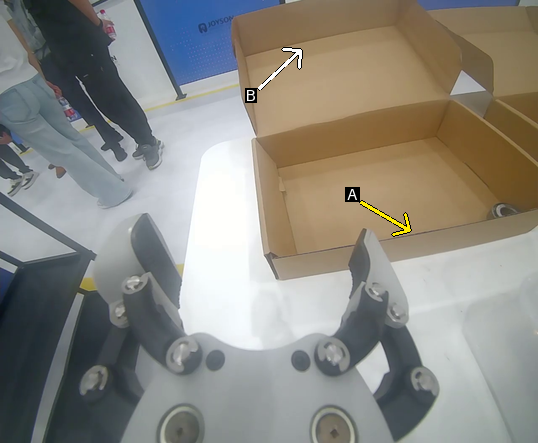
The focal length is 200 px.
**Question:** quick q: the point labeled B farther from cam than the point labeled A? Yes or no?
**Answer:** yes

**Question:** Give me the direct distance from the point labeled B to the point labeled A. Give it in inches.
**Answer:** 14.6 in

